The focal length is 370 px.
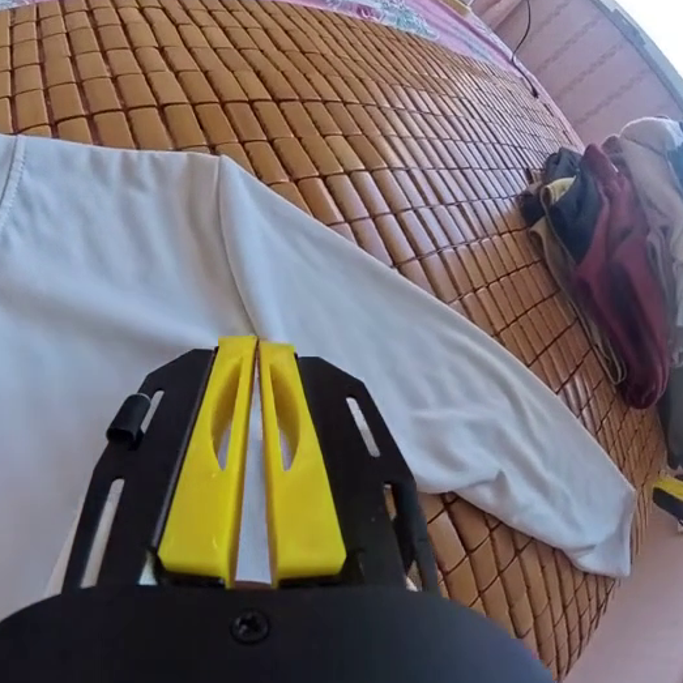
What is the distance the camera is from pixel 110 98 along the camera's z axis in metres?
0.169

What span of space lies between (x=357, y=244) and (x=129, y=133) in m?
0.158

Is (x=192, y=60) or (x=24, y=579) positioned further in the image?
(x=192, y=60)

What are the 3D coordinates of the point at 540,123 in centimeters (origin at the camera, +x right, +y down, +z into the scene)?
(40.6, -41.0, 59.9)

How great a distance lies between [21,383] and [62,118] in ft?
0.527

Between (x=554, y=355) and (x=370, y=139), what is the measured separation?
25.9 centimetres

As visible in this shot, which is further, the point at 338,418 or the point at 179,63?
the point at 179,63

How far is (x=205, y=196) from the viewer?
0.181 meters

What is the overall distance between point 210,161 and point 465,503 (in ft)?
0.858

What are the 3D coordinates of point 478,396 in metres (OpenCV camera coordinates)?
(0.097, 0.038, 0.251)

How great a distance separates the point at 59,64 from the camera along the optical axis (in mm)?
157

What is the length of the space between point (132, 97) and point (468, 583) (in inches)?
15.08

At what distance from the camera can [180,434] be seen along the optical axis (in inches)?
3.04

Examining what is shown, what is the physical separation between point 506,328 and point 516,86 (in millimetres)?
654

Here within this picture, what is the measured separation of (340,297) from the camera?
0.689 feet

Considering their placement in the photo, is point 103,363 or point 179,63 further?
point 179,63

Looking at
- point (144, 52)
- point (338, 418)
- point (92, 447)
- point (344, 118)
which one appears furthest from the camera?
point (344, 118)

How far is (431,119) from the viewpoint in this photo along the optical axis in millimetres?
356

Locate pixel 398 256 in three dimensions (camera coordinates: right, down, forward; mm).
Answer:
(41, -58, 252)

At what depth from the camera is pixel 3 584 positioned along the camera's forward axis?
0.086m

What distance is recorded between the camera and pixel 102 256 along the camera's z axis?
14.7 centimetres

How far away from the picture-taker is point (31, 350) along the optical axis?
12.0 centimetres

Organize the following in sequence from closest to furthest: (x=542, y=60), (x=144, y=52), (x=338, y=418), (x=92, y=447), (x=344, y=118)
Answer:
(x=338, y=418) < (x=92, y=447) < (x=144, y=52) < (x=344, y=118) < (x=542, y=60)
